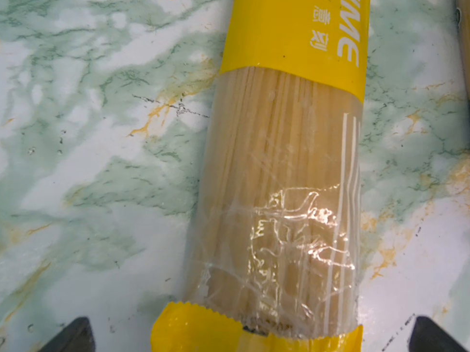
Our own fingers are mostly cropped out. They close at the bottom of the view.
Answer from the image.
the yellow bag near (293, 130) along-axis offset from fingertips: 0.067m
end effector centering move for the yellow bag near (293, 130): right by 0.020m, up by 0.031m
